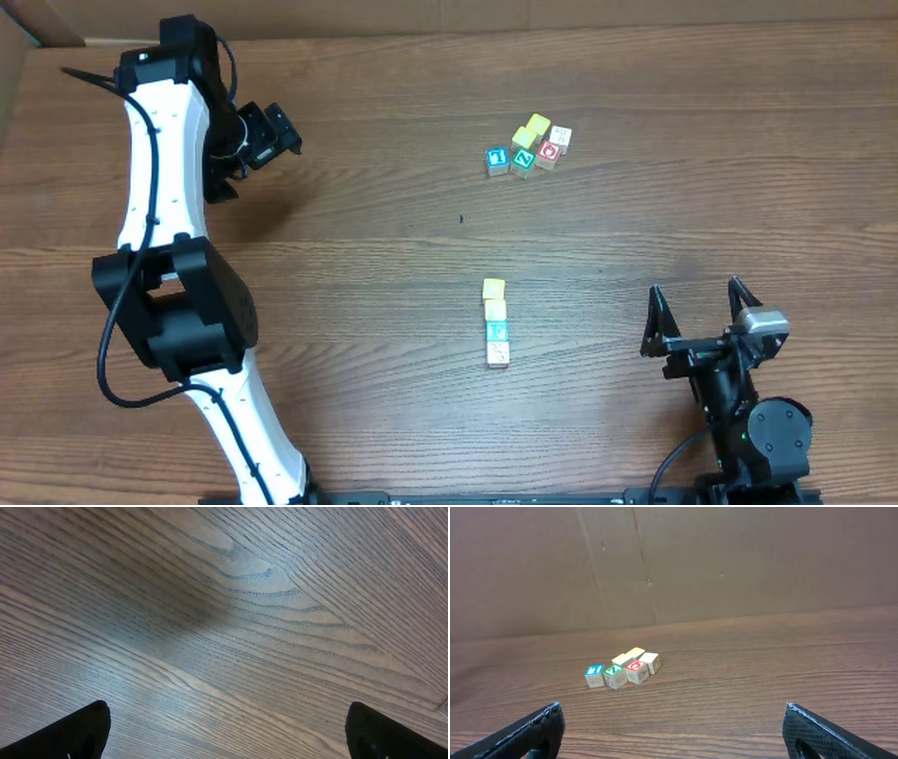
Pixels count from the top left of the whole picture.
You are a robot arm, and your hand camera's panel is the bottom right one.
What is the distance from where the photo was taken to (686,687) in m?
0.388

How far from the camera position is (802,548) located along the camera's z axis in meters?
0.513

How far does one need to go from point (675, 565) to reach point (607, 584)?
195mm

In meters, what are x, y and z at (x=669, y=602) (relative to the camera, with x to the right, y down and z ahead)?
(-0.007, -0.083, 0.620)

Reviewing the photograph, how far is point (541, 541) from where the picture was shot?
0.600 m

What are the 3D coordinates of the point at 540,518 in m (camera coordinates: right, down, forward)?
(-0.334, -0.289, 0.572)

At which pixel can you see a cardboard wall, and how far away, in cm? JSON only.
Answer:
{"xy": [731, 564], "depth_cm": 55.2}

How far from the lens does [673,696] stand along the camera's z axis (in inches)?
14.70

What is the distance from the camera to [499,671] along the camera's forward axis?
0.552m

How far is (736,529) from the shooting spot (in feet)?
1.693

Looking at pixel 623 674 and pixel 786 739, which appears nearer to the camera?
pixel 786 739

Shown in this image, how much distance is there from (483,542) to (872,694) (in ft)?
3.054

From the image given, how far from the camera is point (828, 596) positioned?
1.804 ft

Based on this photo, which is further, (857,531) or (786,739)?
(857,531)

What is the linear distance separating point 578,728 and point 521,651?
1.387 feet

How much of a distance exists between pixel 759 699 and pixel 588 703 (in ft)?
0.917

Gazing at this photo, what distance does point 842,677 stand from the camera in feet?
1.146

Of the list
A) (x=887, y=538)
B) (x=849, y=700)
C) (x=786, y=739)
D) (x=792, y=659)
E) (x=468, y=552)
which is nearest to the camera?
(x=786, y=739)
